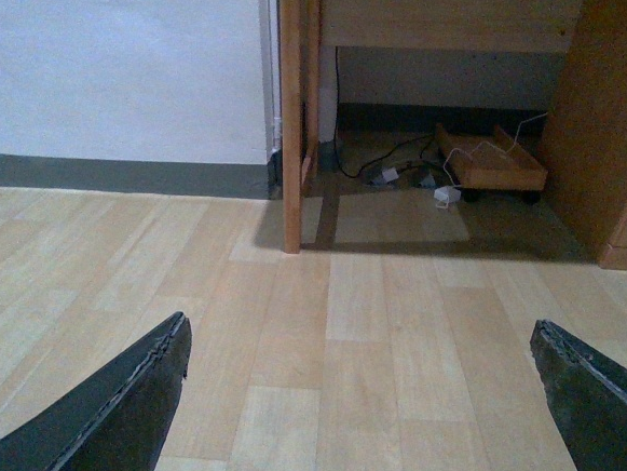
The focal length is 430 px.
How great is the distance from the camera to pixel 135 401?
7.6 cm

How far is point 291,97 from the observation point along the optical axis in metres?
0.850

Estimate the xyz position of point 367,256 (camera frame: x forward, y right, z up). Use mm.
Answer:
(1048, 132, -52)

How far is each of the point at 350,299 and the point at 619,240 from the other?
657 millimetres

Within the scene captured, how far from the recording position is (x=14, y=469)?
58 millimetres

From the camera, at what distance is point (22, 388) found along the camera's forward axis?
70.8 centimetres

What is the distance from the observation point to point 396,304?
896 millimetres

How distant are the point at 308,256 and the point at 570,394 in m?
0.966

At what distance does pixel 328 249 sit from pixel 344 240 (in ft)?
0.193

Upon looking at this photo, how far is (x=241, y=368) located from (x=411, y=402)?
0.293 m

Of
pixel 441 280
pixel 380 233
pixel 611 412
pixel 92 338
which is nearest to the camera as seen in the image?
pixel 611 412

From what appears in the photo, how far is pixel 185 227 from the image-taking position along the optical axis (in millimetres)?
1159

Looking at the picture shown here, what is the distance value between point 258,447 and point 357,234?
0.630m

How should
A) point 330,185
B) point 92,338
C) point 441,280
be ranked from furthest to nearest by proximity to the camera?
point 330,185 > point 441,280 > point 92,338

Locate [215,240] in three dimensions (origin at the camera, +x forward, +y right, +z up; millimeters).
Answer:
(1108, -250, -13)

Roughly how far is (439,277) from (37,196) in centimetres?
117.4

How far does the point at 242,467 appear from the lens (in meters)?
0.593

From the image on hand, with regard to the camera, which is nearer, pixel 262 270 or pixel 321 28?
pixel 262 270

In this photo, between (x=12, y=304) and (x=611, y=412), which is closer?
(x=611, y=412)

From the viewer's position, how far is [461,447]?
2.016 ft

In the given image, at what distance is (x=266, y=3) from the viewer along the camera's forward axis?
105.0 cm

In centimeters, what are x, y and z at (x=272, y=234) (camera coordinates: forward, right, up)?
(113.1, -10.6, 0.1)

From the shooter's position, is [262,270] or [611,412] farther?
[262,270]
